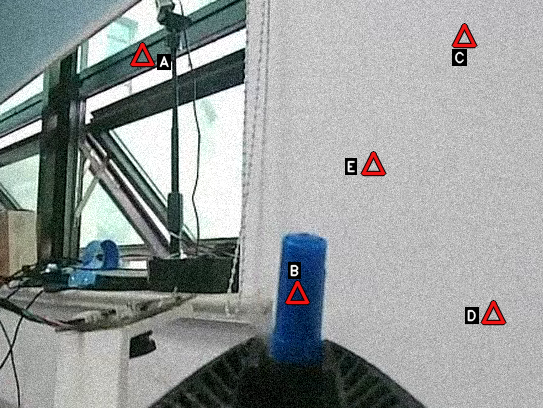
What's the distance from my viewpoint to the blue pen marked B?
Approx. 12 centimeters.
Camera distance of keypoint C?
Approx. 50 centimeters.
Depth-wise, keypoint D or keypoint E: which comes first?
Keypoint D.
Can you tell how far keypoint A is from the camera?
Approx. 122 centimeters.
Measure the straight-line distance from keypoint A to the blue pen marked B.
Approx. 119 centimeters.
